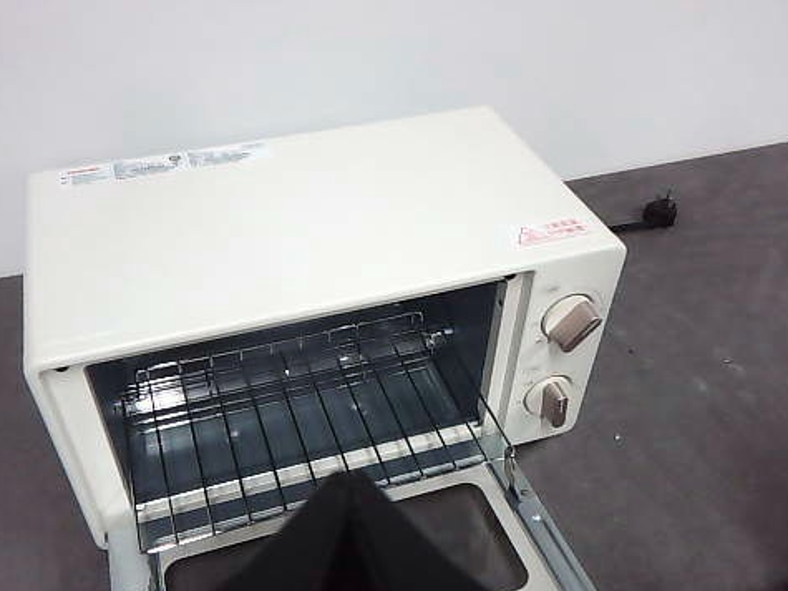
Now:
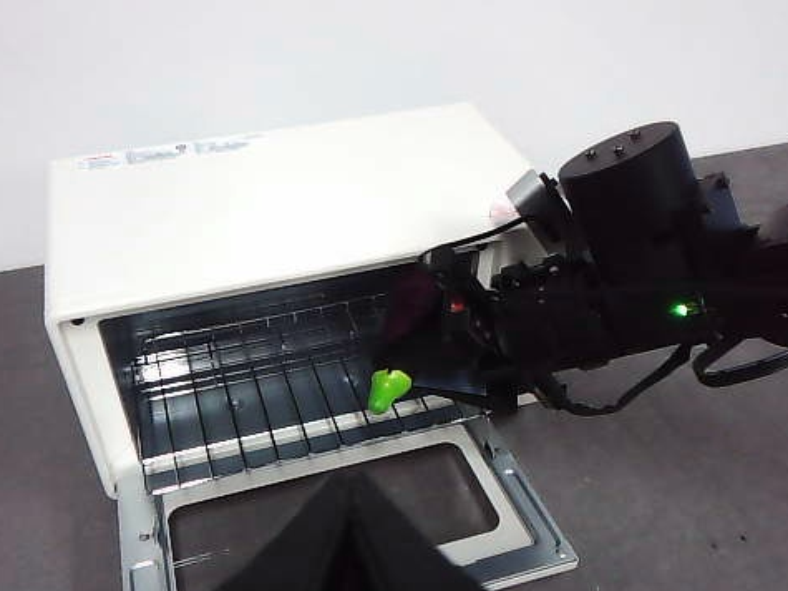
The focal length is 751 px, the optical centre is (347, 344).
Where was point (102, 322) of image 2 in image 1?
[88, 367]
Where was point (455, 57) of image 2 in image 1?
[467, 51]
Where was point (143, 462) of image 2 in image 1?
[136, 507]
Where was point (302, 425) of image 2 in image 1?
[309, 464]
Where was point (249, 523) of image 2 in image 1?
hidden
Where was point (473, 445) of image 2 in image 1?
[497, 488]
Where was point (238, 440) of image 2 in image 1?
[239, 481]
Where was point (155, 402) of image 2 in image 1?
[148, 436]
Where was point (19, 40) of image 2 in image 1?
out of view
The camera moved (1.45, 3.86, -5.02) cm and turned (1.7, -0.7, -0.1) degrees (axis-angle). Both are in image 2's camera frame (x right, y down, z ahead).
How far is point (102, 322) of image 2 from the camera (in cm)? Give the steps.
Match in image 1: (88, 367)
Lens distortion: small
Without the rotation = (88, 367) rotated by (-1.7, 0.7, 0.1) degrees = (98, 389)
Disparity in y = 389 - 322 = 67 px
Pixels from centre = 389 - 344 = 45 px
Depth = (focal length × move down - pixels from centre × move ahead) / disparity = (751 × 3.86 - 45 × (-5.02)) / 67 = (2898.86 - (-225.9)) / 67 = 3124.76 / 67 = 46.6 cm
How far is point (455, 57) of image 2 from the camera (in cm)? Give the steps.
Match in image 1: (467, 51)
Lens distortion: small
Without the rotation = (467, 51) rotated by (-1.7, 0.7, 0.1) degrees = (476, 76)
Disparity in x = 476 - 455 = 21 px
Pixels from centre = 476 - 347 = 129 px
Depth = (focal length × move right - pixels from centre × move ahead) / disparity = (751 × 1.45 - 129 × (-5.02)) / 21 = (1088.95 - (-647.58)) / 21 = 1736.53 / 21 = 82.7 cm
